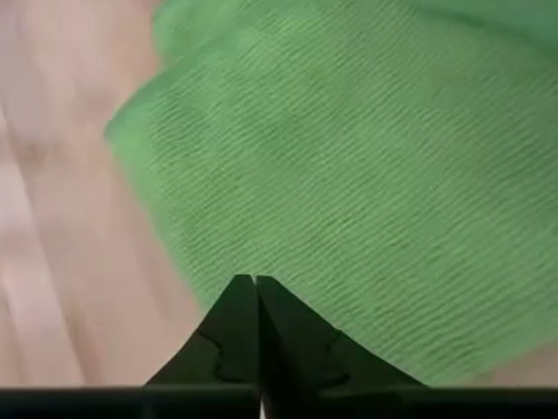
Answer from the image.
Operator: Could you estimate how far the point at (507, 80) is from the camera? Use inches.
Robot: Estimated at 5.1 in.
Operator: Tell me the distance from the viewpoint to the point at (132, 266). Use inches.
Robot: Roughly 7.6 in.
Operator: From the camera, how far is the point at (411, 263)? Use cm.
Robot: Roughly 13.3 cm.
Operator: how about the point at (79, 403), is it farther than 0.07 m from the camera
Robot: No.
